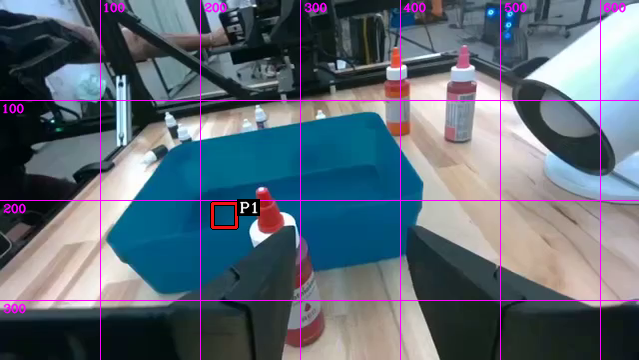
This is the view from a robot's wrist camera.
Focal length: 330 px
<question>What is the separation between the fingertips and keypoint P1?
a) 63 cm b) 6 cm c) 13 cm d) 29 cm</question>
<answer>d</answer>
